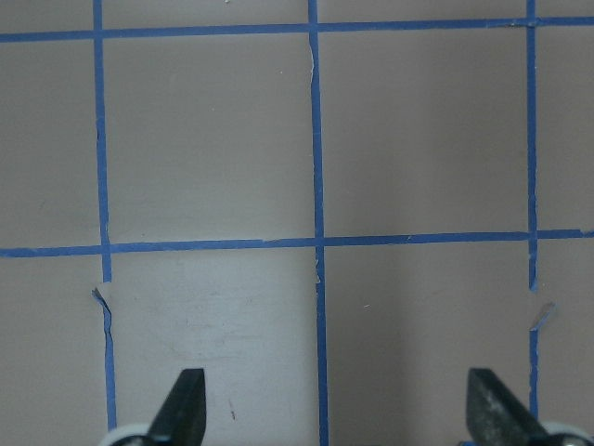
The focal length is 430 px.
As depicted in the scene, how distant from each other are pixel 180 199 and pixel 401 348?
301 millimetres

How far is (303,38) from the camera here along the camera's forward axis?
1.567 ft

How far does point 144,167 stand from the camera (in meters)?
0.480

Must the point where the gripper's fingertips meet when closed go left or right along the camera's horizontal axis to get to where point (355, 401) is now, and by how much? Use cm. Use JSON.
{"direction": "right", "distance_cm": 5.1}

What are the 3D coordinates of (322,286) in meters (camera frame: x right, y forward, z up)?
(0.026, 0.485, -0.070)

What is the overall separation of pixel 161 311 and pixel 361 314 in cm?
22.5

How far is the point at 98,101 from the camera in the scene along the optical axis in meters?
0.477

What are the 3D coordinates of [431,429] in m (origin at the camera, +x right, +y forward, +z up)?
(0.150, 0.491, -0.234)

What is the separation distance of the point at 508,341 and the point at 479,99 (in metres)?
0.275

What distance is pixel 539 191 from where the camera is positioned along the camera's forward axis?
48.5cm

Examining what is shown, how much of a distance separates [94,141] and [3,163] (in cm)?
10.5

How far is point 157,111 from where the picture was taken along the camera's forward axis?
47.8 centimetres

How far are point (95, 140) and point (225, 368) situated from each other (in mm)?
294

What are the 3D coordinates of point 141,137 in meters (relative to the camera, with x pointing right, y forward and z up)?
(-0.176, 0.479, 0.096)

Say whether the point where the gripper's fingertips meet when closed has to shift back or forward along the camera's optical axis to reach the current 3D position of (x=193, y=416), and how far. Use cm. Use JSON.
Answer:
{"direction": "back", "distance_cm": 2.9}

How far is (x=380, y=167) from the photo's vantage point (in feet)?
1.581

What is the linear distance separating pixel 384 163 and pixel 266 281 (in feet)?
0.613

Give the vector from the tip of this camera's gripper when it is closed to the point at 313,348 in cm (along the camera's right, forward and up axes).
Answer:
(0.3, 32.7, -8.3)

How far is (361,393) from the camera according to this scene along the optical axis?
0.489 meters

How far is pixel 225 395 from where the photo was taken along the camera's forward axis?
488 mm

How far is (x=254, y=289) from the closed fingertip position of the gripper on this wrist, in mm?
330

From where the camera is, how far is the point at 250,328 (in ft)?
1.594
